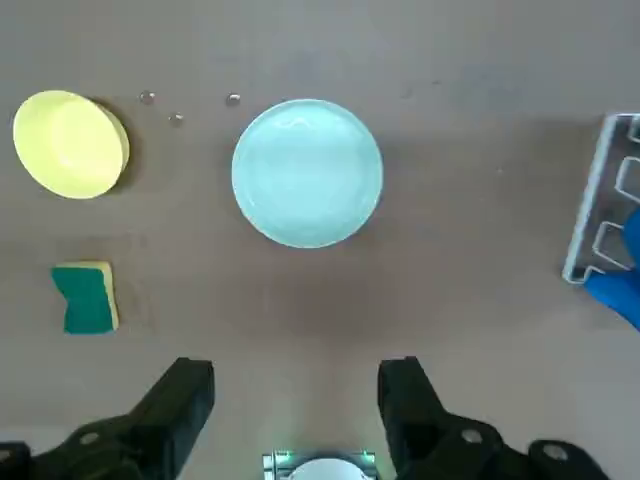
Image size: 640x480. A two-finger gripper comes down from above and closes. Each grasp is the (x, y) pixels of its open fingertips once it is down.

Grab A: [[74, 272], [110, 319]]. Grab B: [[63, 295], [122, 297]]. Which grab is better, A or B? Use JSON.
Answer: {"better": "B", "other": "too_narrow"}

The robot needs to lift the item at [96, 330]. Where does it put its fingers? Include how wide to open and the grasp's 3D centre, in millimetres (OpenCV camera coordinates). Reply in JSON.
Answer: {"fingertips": [[64, 300], [122, 301]], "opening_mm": 83, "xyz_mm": [-328, 82, 549]}

